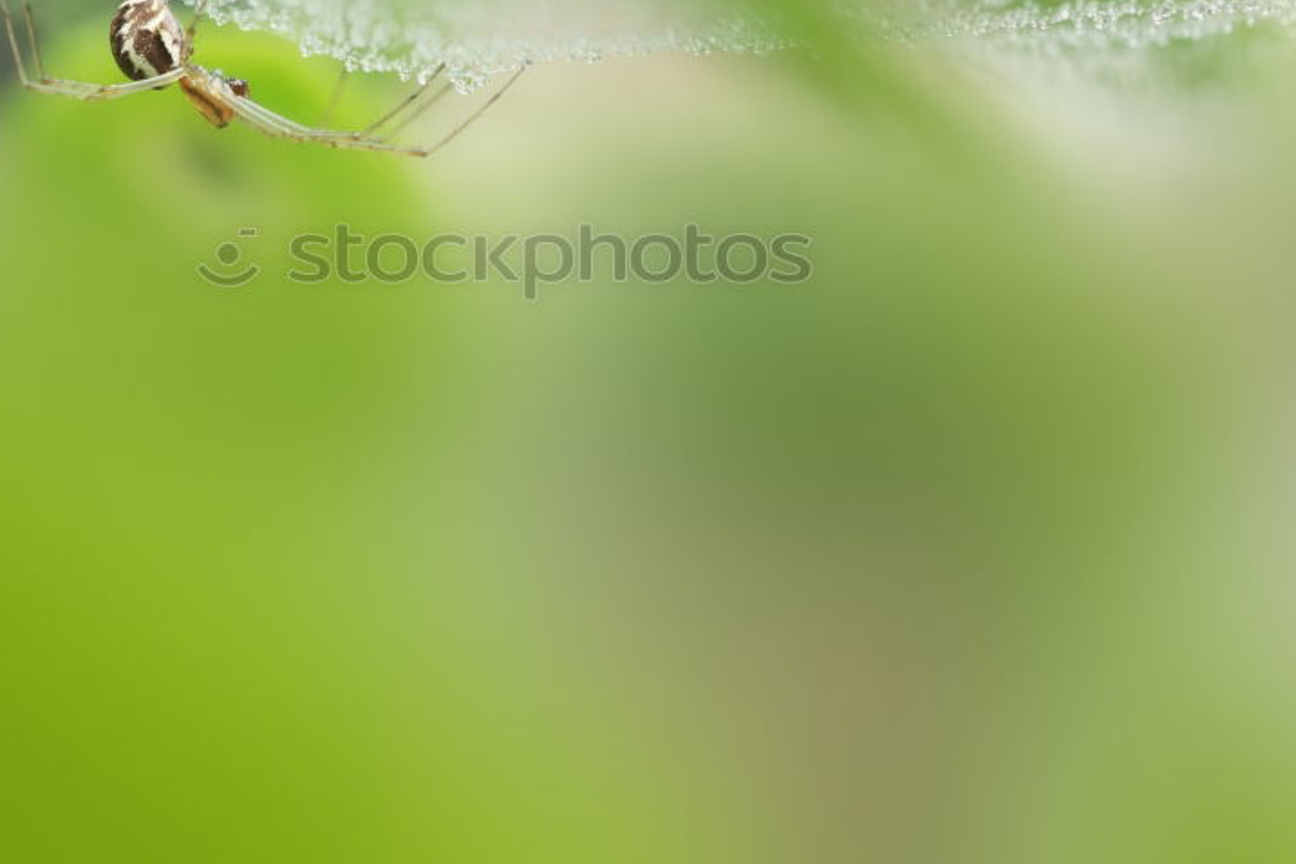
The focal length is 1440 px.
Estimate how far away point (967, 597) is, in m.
0.055
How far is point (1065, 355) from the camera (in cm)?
5.6
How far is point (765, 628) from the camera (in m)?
0.055
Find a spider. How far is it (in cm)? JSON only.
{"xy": [214, 91], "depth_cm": 5.3}
